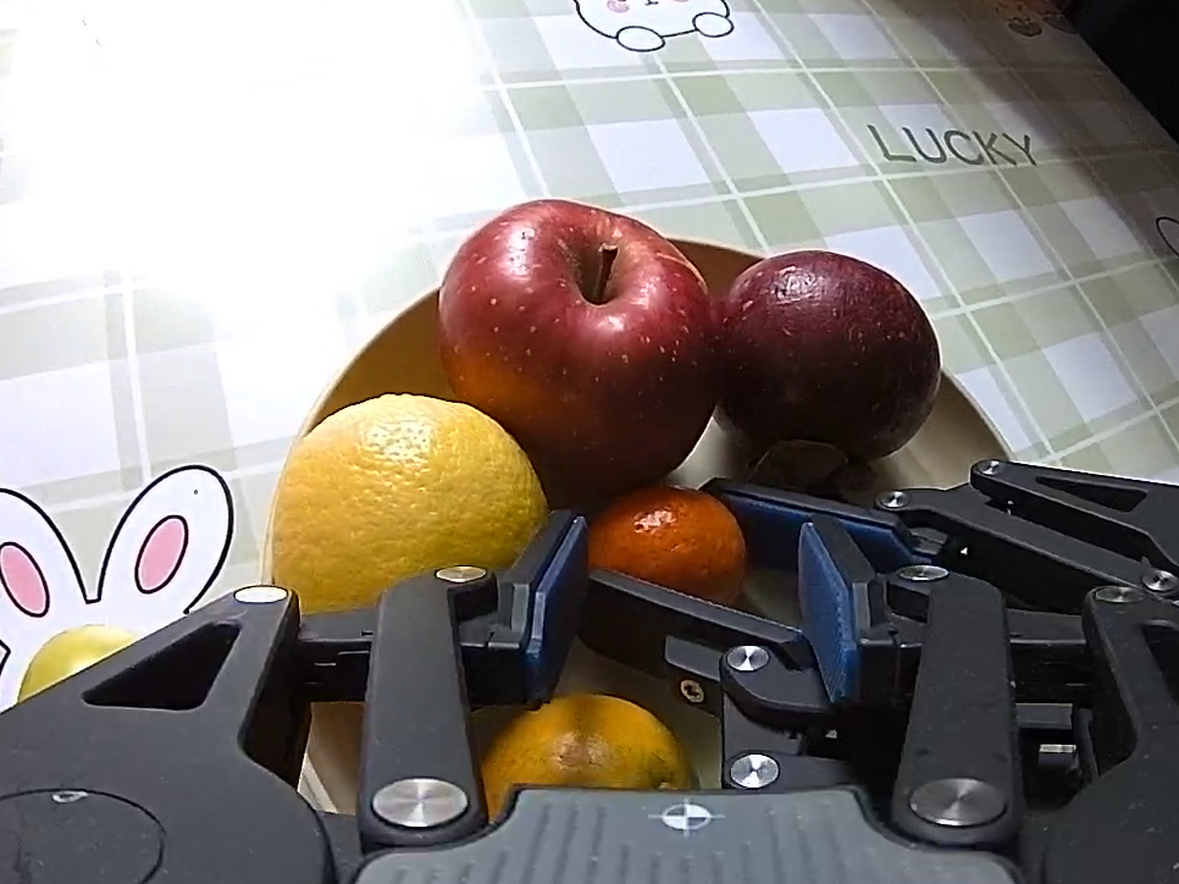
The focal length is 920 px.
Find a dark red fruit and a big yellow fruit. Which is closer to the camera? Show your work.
Dark red fruit: at (830, 348), depth ≈ 19.9 cm
Big yellow fruit: at (403, 493), depth ≈ 15.1 cm
Depths: 15.1 < 19.9
Answer: big yellow fruit
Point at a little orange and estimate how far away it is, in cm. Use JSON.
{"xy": [665, 542], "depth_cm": 17.9}
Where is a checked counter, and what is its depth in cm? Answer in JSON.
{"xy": [219, 178], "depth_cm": 24.1}
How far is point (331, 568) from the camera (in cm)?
14.6
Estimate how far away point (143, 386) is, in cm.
19.8
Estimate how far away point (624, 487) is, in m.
0.190
